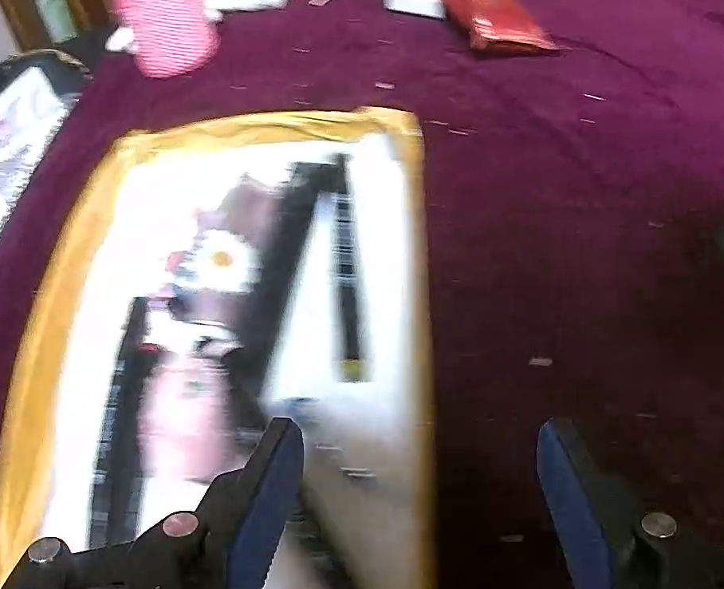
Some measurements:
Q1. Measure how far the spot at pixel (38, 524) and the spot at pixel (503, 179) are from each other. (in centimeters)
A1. 32.2 centimetres

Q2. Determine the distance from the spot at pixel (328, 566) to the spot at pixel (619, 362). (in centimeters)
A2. 16.5 centimetres

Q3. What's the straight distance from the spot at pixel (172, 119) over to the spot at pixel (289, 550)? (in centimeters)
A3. 33.6 centimetres

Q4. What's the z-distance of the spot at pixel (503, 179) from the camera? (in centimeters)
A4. 28.8 centimetres

